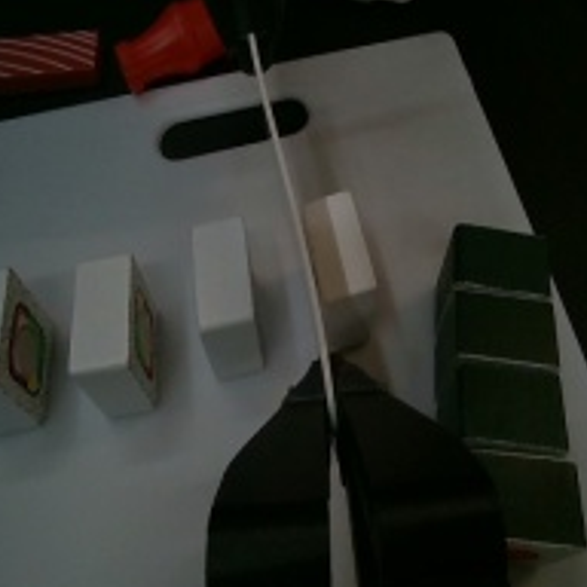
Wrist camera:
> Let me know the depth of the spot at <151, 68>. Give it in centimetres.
30.1
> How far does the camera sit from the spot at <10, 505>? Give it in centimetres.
21.7
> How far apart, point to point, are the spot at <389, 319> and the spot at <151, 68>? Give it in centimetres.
18.7
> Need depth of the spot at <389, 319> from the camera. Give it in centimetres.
24.3
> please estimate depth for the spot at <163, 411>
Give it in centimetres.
23.1
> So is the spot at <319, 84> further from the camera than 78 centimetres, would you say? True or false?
false
